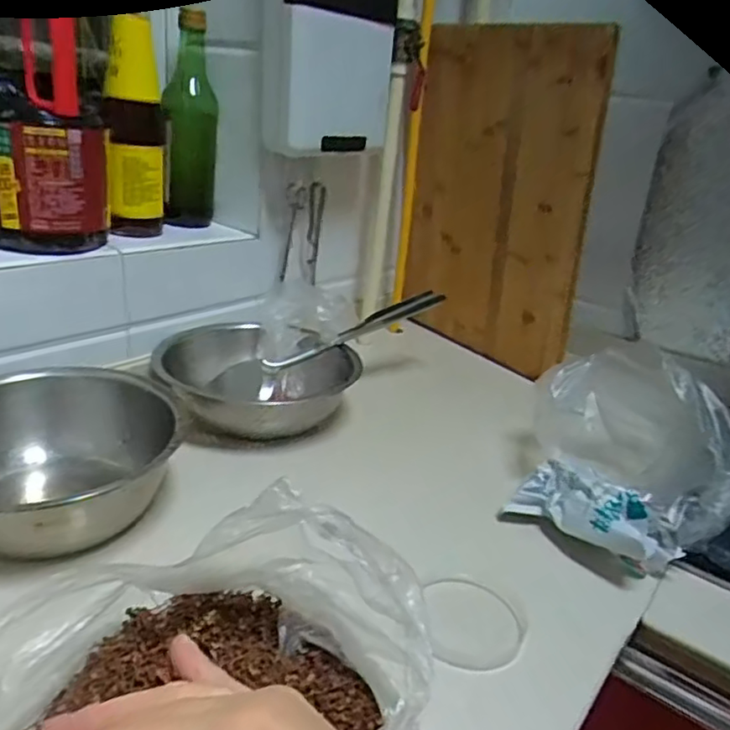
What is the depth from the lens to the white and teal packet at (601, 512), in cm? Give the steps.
Opposite edges: (517, 487), (683, 555)
Physical span across the view ~ 15.6 cm
Apparent span = sqrt((683 - 517)**2 + (555 - 487)**2) = 179 px
Focal length ~ 620 px
Depth = focal length * physical span / apparent span = 620 * 15.6 / 179 = 54.0 cm
